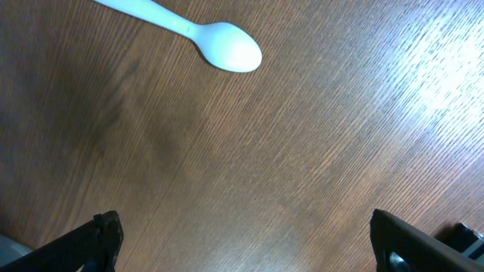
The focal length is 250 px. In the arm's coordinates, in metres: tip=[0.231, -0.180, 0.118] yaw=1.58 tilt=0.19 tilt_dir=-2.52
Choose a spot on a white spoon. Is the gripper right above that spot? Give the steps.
White spoon: pixel (229, 48)
Spot straight below the gripper: (256, 136)
Offset right in the image ≈ -0.022 m
Offset up in the image ≈ 0.072 m
Image right, in the arm's axes = (cos(yaw), sin(yaw)) = (cos(1.58), sin(1.58)) = (-0.009, 1.000)
Image up, in the arm's axes = (-sin(yaw), cos(yaw)) = (-1.000, -0.009)
Move = offset right × image right + offset up × image up = -0.022 × (-0.009, 1.000) + 0.072 × (-1.000, -0.009) = (-0.072, -0.023) m
New position = tip + move = (0.231, -0.180) + (-0.072, -0.023) = (0.159, -0.203) m
Distance to move = √((-0.072)² + (-0.023)²) = 0.076 m
Lined up (within 0.02 m)? 0.076 ≥ 0.02, so no
